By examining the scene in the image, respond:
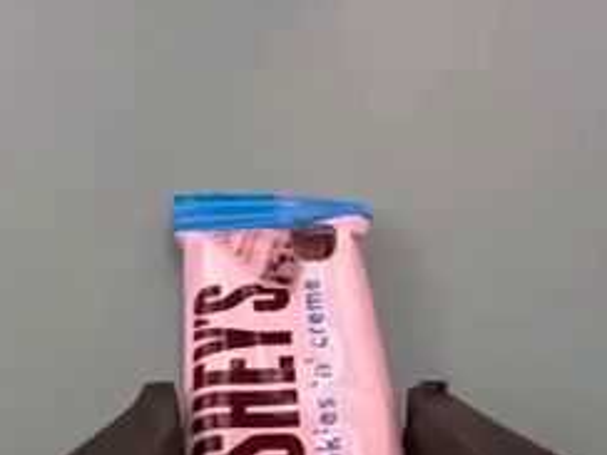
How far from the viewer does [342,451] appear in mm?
97

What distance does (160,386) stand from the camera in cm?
10.5

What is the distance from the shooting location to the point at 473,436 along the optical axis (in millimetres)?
90

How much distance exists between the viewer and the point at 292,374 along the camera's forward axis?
10.6cm

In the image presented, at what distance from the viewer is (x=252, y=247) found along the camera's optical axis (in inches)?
4.93

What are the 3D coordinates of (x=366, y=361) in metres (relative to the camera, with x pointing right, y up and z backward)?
(0.008, -0.018, -0.108)

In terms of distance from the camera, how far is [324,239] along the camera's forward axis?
127mm

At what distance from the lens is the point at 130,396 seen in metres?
0.119

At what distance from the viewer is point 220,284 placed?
11.9 centimetres

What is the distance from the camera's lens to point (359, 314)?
4.53 inches
